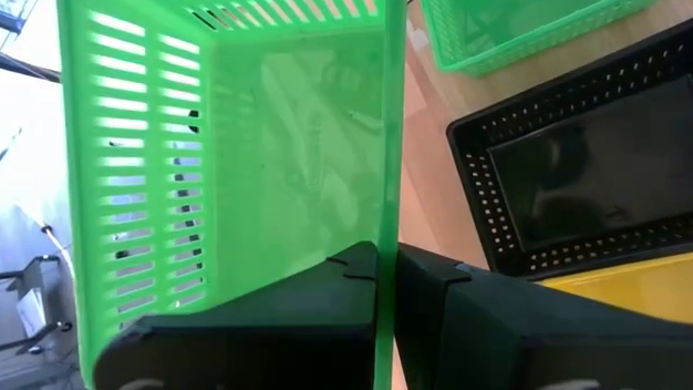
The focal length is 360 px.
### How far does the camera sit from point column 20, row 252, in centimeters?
roughly 282 cm

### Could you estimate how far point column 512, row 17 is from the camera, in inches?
roughly 12 in

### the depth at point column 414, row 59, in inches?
roughly 14 in

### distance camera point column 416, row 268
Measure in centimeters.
roughly 7 cm

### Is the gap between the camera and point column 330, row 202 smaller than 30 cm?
yes

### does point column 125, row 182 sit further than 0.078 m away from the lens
yes

